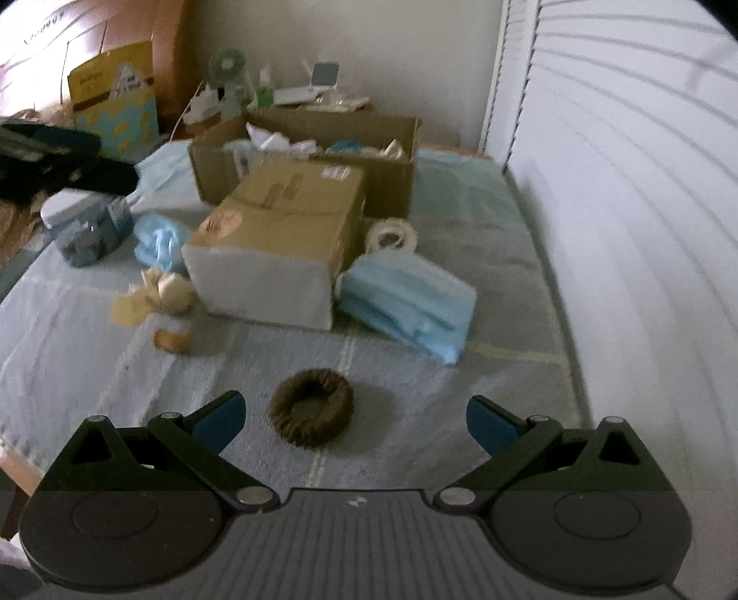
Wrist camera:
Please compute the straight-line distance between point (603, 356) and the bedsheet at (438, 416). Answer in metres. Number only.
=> 0.123
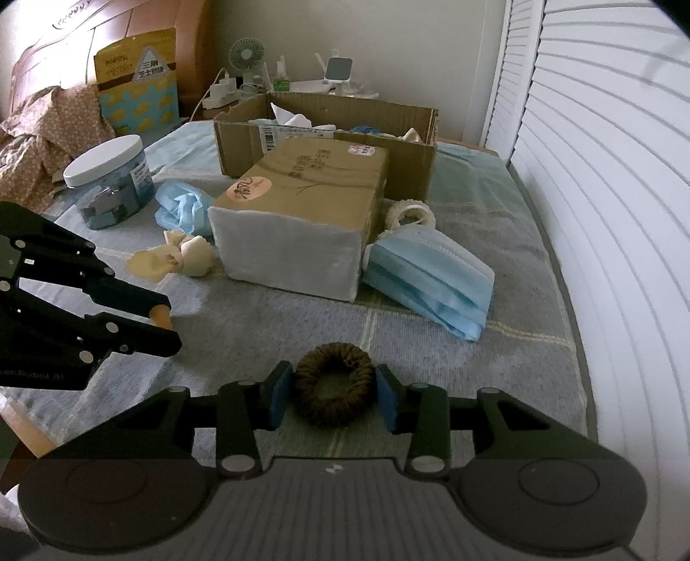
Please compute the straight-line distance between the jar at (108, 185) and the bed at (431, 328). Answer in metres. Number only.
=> 0.319
